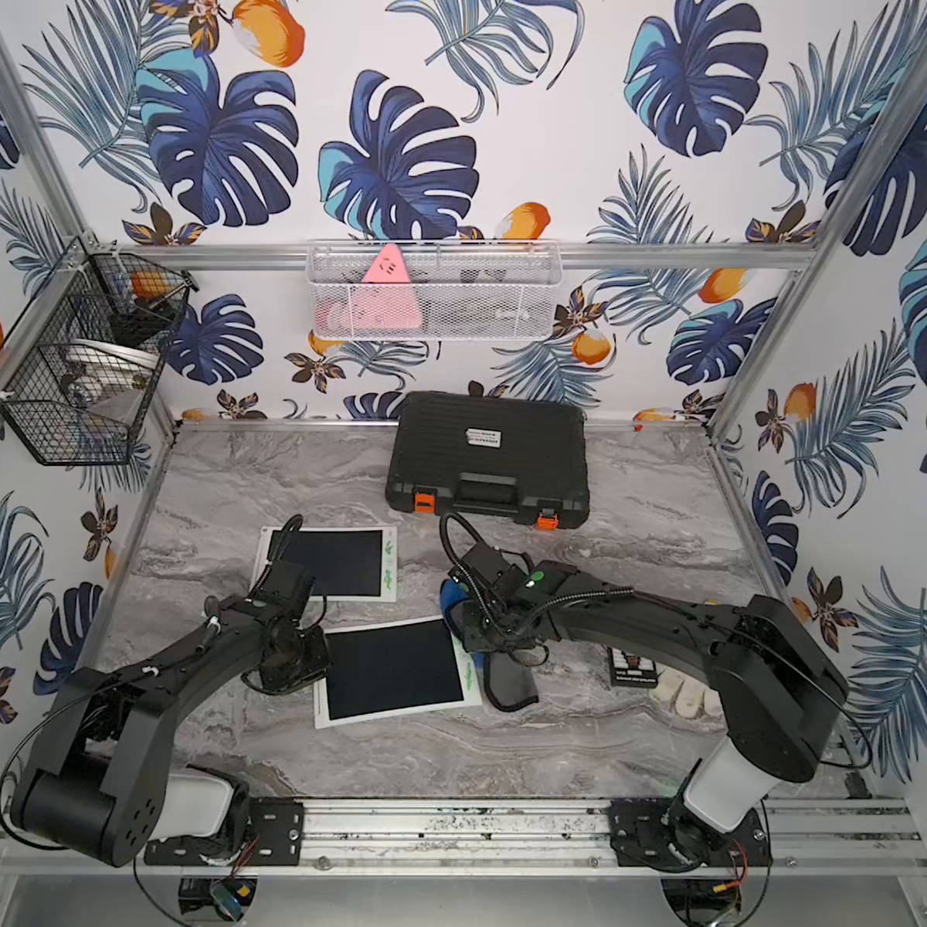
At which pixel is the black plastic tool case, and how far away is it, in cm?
(471, 454), 110.9 cm
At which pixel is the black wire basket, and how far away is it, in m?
(78, 382), 0.847 m
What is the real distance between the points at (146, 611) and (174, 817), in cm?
49.4
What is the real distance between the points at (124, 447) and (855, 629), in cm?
110.3
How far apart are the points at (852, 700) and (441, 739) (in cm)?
63.9
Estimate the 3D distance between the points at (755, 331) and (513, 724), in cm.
85.3
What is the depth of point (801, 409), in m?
1.004
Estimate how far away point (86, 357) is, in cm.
79.9
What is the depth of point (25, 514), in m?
0.828
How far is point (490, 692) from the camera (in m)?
0.854
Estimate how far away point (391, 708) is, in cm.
85.8
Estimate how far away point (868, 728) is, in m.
0.857
